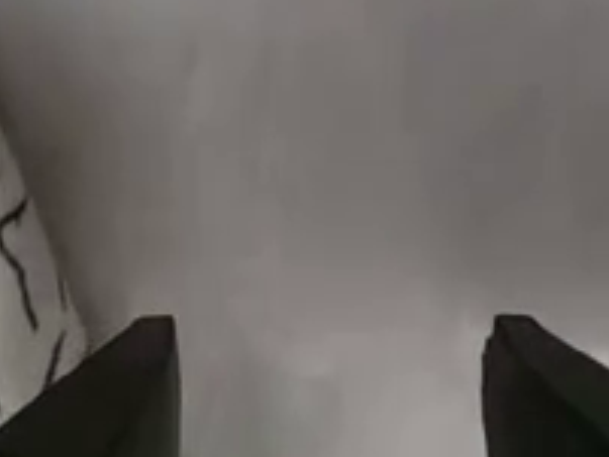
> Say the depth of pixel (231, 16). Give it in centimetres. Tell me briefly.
From where the picture was taken, pixel (231, 16) is about 11.5 cm away.
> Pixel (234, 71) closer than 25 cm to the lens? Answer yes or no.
yes
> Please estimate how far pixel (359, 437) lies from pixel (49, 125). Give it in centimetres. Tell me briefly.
As the crow flies, pixel (359, 437) to pixel (49, 125) is 5.6 cm.
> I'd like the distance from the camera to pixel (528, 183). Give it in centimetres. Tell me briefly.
In this image, the depth of pixel (528, 183) is roughly 11.8 cm.
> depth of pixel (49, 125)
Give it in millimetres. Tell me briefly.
The camera sees pixel (49, 125) at a depth of 121 mm.
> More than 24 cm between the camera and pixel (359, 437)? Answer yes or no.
no
